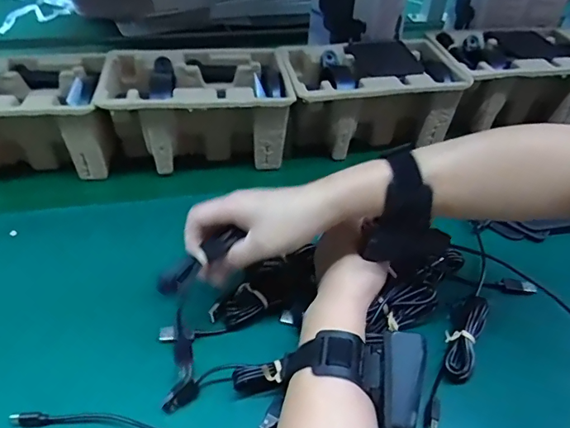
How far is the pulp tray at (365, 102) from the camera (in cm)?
65.9
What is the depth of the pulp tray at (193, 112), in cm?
62.0
